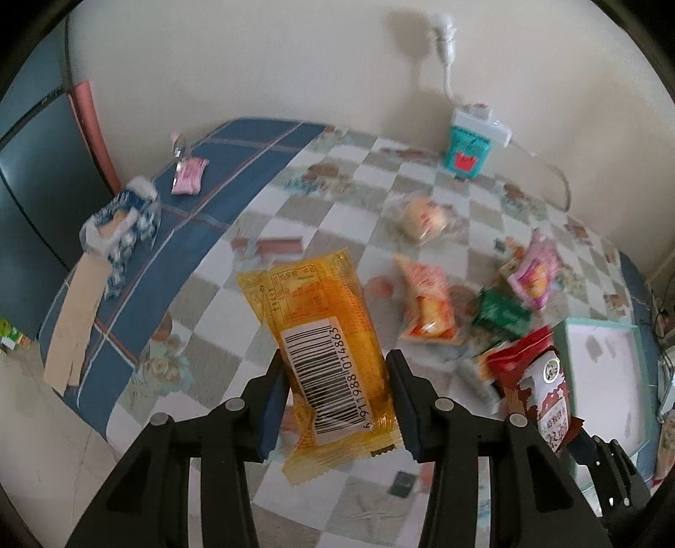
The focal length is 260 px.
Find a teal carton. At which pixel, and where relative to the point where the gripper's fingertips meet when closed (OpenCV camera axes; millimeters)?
(466, 150), offset (237, -288, 248)

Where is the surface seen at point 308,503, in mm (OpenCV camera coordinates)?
(-24, 182, 165)

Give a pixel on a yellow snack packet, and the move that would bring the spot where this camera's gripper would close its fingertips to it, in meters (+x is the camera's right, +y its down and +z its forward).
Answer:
(321,329), offset (-0.006, -0.019, -0.027)

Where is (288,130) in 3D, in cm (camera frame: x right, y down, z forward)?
(-10.6, -35.5, 49.3)

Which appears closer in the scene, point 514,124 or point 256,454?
point 256,454

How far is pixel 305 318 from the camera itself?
0.105 metres

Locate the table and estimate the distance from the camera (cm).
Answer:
[338, 169], 40.4 cm

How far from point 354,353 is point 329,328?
0.57 inches

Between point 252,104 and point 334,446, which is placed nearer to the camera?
point 334,446

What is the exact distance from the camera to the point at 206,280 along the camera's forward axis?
0.279m

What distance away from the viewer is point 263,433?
0.067m

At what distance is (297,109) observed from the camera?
50.0 centimetres

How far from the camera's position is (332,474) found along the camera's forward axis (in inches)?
7.13

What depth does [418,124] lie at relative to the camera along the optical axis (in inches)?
17.34

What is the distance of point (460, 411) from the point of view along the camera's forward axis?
0.071 metres

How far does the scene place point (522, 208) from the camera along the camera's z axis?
39.3 cm

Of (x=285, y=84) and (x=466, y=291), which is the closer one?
(x=466, y=291)

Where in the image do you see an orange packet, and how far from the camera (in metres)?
(426, 304), 0.229 metres

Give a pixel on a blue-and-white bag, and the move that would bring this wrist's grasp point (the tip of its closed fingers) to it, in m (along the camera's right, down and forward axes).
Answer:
(122, 219), offset (-0.330, -0.143, 0.159)

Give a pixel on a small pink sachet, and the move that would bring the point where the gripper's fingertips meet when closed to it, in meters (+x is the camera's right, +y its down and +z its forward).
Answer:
(190, 175), offset (-0.241, -0.224, 0.220)

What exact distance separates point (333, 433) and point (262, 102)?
0.687 meters

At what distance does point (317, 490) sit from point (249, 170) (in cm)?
46.3

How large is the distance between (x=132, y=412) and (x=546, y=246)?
20.06 inches
